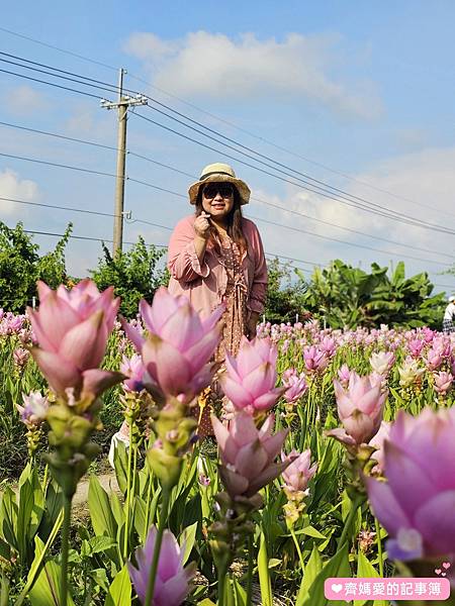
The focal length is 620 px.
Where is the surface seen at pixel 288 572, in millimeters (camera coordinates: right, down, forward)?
(228, 1006, 2314)

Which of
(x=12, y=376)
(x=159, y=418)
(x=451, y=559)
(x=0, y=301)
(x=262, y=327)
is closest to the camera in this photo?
(x=451, y=559)

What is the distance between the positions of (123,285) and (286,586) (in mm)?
12668

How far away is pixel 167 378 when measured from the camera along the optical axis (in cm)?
75

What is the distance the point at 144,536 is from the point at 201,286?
1.97 meters

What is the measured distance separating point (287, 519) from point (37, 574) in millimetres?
648

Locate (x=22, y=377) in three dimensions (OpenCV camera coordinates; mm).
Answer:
(-1313, 477, 3975)

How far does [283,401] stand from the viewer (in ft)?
15.5

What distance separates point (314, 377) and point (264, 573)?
1777 mm

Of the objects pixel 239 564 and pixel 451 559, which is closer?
pixel 451 559

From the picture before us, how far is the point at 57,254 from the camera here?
540 inches

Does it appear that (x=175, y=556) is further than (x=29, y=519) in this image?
No

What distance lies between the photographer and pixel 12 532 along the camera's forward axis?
2225 mm

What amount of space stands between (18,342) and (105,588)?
3.71 metres

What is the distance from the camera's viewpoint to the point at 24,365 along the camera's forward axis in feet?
12.8

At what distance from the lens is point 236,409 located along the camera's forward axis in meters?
0.98

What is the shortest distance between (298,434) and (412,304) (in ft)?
50.0

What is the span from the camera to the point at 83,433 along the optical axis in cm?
75

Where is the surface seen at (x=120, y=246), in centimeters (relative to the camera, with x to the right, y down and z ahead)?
(-364, -191, 2114)

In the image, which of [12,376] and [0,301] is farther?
[0,301]

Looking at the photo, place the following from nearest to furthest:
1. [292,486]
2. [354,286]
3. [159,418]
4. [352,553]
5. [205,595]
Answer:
[159,418]
[292,486]
[205,595]
[352,553]
[354,286]

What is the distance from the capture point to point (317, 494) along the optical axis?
2691 millimetres

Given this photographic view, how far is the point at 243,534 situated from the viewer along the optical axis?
858mm
